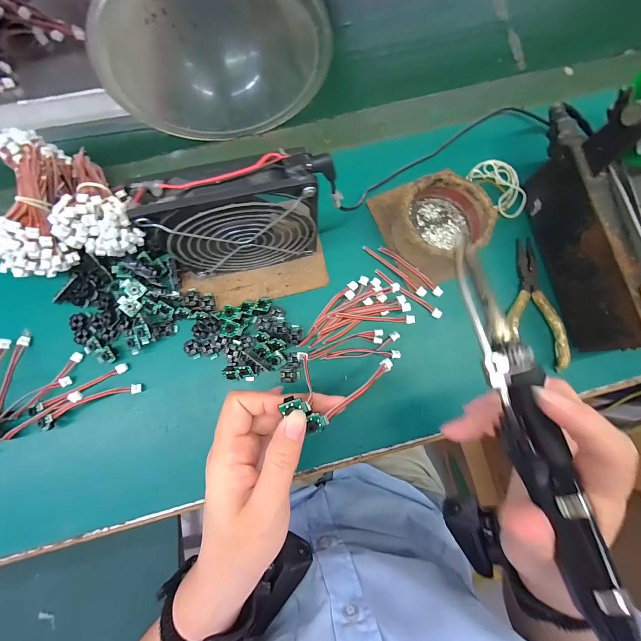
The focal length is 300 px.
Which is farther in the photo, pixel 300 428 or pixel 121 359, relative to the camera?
pixel 121 359

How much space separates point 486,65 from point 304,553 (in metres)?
0.55

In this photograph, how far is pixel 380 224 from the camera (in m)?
0.31

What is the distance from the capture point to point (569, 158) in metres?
0.26

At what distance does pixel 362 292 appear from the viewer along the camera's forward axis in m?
0.30

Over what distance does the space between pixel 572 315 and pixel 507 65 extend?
0.30 m

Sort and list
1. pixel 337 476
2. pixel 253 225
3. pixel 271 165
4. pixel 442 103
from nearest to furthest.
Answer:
pixel 271 165 < pixel 253 225 < pixel 442 103 < pixel 337 476

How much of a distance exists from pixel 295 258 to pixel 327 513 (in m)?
0.29

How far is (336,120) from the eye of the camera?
328 millimetres

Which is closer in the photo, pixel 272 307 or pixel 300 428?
pixel 300 428

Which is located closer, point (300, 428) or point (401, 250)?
point (300, 428)

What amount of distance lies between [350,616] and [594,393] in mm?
290

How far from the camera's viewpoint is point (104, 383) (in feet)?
0.91

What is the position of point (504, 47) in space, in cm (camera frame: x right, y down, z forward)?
(21.6, -32.0, 35.6)

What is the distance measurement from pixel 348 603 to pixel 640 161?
1.320 ft

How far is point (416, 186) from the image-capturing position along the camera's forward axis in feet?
0.92

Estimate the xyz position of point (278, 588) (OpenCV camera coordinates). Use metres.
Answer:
(-0.031, 0.198, 0.224)

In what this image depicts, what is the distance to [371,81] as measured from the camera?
0.37 m

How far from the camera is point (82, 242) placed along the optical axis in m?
0.27

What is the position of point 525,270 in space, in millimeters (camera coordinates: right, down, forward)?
(205, -51, 304)

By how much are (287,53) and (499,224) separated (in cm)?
26.0

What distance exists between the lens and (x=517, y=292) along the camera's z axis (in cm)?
30.3

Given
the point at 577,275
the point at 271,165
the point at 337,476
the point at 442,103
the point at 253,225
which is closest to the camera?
the point at 271,165
